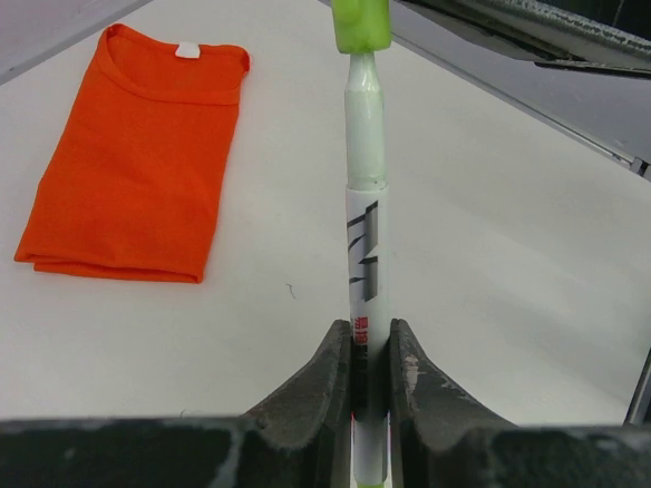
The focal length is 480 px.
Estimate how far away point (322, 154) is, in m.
0.515
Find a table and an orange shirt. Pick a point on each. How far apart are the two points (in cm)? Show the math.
Table: pixel (524, 256), depth: about 48.7 cm
Orange shirt: pixel (127, 156), depth: about 45.8 cm
Offset across the image: about 39.9 cm
Depth offset = 48.7 - 45.8 = 2.9 cm
Straight-line distance = sqrt(offset across the image^2 + depth offset^2) = sqrt(39.9^2 + 2.9^2) = 40.0 cm
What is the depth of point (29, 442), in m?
0.034
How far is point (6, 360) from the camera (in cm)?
37.0
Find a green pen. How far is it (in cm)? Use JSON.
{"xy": [366, 256], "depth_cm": 11.0}
